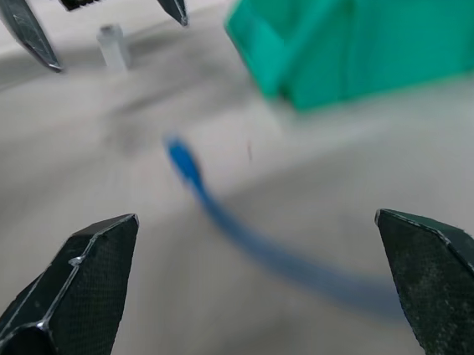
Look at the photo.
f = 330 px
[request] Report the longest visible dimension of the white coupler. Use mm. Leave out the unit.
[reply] 39
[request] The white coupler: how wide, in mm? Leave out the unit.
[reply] 22
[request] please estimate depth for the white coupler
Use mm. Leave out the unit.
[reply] 273
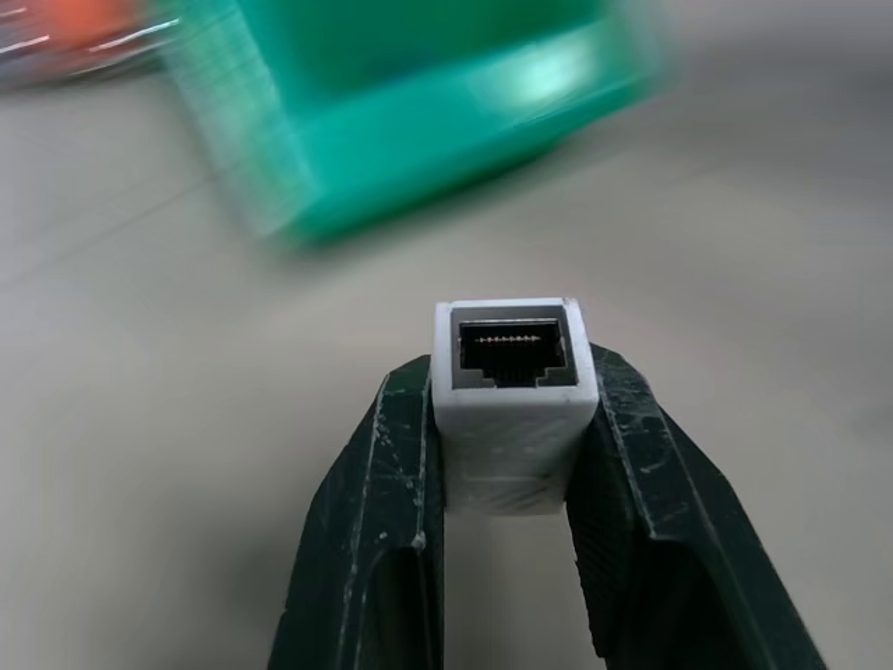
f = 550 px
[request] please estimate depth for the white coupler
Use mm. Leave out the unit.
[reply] 70
